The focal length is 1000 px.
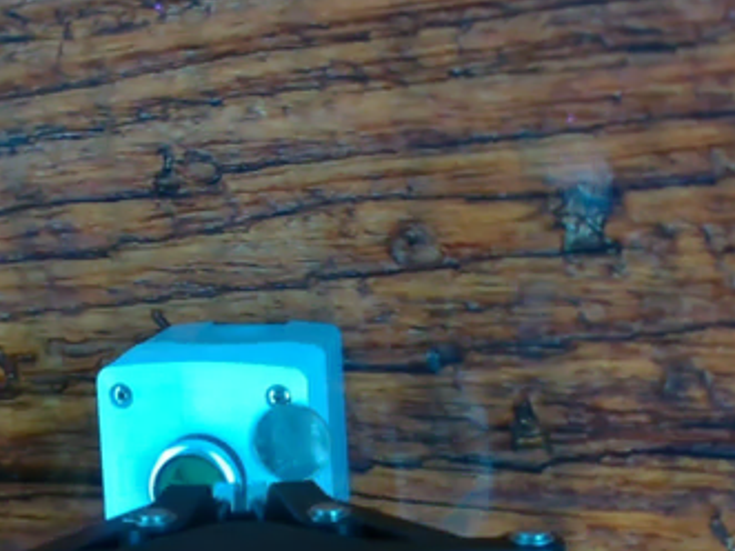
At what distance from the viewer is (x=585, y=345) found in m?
0.37

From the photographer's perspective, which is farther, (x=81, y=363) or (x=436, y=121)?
(x=81, y=363)

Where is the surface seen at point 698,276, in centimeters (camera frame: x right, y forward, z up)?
(11.3, 36.4, 0.0)

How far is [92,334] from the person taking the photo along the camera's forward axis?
396mm

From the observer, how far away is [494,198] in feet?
1.21

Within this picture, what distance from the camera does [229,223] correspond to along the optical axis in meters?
0.38

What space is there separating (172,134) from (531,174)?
0.14 m

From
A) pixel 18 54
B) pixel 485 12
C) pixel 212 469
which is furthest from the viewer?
pixel 18 54

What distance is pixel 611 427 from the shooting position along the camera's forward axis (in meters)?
0.38

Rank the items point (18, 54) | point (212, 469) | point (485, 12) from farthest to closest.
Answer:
point (18, 54) → point (485, 12) → point (212, 469)

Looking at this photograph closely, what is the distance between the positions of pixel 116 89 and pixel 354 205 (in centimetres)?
10.3

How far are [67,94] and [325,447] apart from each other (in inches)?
6.97

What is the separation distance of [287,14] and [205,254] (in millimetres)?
96

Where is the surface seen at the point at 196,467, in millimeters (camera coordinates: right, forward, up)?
(-53, 307, -59)

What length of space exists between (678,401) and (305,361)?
0.450 ft

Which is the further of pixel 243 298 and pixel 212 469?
pixel 243 298

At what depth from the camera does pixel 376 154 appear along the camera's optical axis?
37.1 centimetres

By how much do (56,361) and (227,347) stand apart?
0.10 meters

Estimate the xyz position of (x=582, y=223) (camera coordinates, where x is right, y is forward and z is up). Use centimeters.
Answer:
(7.5, 36.6, 1.9)

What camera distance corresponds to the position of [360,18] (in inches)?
14.33

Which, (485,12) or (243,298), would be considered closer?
(485,12)

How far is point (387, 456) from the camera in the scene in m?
0.39

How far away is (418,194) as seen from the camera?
371 millimetres
